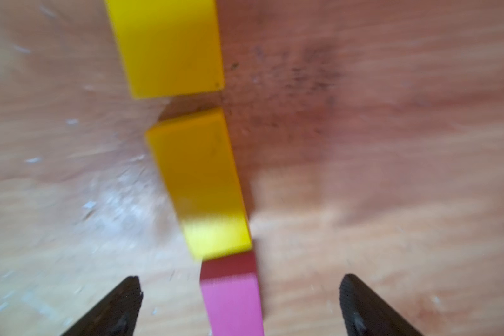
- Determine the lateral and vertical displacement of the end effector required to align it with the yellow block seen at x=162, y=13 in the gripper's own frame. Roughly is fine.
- You'd move 1 inch to the left and 4 inches up.
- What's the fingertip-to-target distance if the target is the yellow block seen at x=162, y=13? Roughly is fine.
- It measures 4 inches.
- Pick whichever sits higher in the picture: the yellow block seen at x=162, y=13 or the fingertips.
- In the picture, the yellow block seen at x=162, y=13 appears higher than the fingertips.
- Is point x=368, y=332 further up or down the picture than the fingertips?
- In the picture, point x=368, y=332 appears further down.
